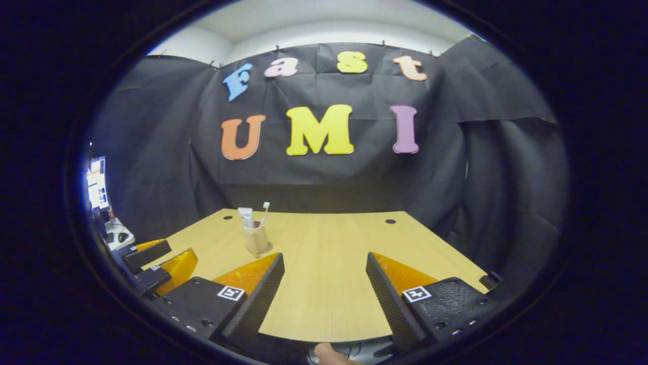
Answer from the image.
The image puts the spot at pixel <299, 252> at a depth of 49.9 centimeters.
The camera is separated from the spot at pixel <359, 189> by 83.5 centimeters.
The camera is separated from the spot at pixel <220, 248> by 46.7 centimeters.
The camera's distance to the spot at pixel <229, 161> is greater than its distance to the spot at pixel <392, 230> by 22.6 centimeters.
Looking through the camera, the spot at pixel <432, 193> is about 76.6 centimeters away.
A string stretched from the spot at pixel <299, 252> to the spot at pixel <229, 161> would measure 74.8 centimeters.
